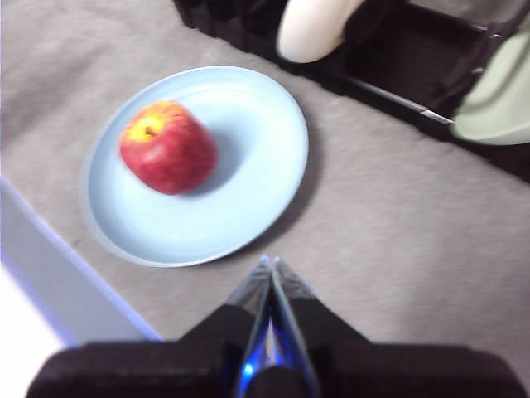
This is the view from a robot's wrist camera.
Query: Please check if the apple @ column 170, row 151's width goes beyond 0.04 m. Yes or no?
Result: yes
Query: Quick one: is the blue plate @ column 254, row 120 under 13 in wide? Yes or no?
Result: yes
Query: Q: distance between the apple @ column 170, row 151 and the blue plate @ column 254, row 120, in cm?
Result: 10.0 cm
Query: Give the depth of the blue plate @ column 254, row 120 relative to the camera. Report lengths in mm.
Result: 351 mm
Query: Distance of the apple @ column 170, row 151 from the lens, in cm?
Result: 28.0 cm
